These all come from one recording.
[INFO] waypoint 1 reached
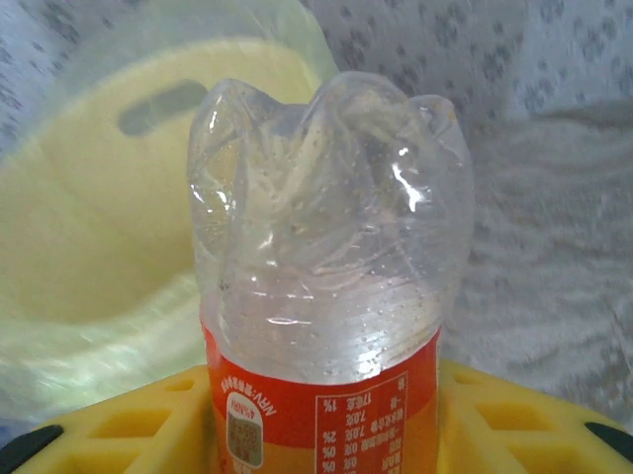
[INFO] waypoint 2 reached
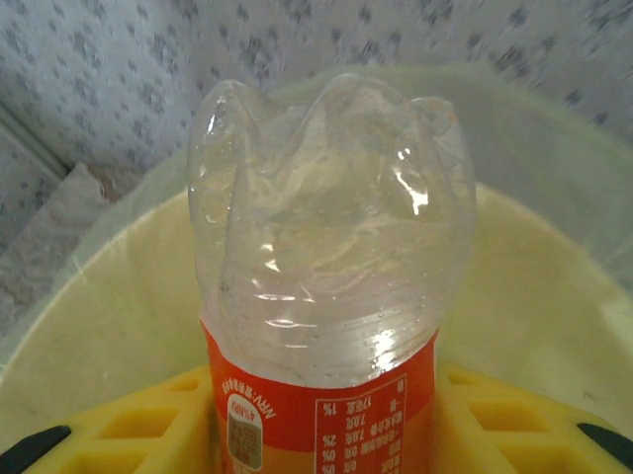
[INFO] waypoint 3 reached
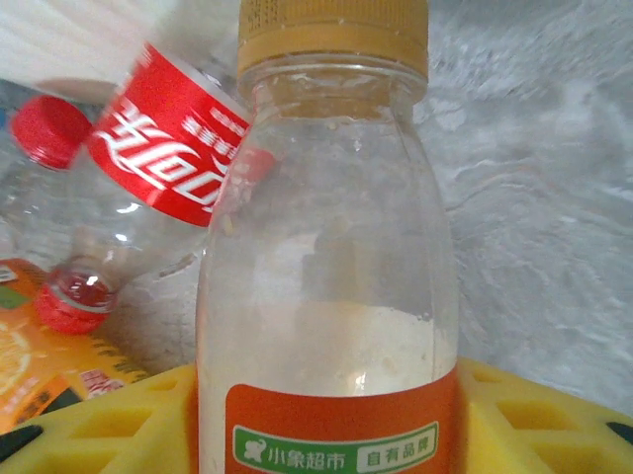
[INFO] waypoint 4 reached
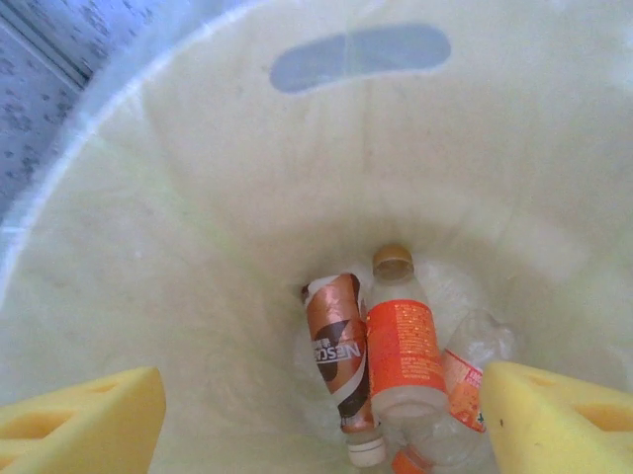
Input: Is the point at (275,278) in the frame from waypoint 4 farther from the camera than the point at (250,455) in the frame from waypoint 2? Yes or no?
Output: Yes
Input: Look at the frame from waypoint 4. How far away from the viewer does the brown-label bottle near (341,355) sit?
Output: Roughly 33.3 cm
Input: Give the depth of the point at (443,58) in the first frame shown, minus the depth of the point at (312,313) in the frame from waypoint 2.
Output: 42.3 cm
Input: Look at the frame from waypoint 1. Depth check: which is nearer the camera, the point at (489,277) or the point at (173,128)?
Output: The point at (173,128)
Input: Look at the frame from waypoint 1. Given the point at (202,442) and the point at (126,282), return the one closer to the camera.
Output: The point at (202,442)
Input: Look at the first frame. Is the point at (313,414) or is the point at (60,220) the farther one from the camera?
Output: The point at (60,220)
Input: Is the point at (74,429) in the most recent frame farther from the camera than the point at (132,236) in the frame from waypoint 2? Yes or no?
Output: No
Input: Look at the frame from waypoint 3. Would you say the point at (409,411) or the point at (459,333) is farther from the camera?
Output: The point at (459,333)
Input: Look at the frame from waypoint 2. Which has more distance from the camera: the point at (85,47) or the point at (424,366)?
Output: The point at (85,47)
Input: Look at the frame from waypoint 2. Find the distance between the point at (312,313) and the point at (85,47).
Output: Roughly 53.0 cm
